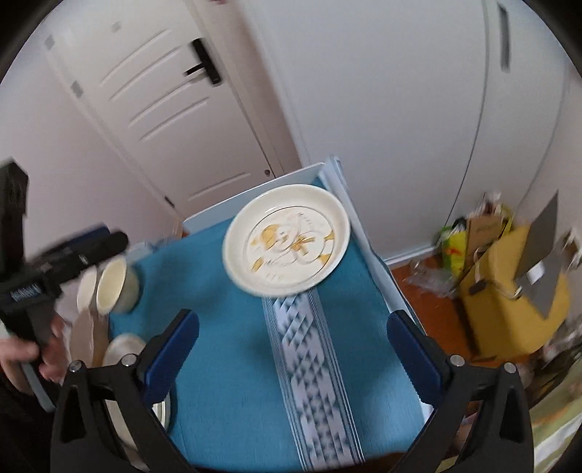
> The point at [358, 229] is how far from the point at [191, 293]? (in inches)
10.9 inches
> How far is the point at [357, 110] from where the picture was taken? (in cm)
44.1 centimeters
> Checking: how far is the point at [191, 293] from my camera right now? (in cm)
34.5 centimeters
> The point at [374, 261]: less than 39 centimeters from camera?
yes
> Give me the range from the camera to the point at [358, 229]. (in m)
0.286 meters
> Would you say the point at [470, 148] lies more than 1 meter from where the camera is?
no
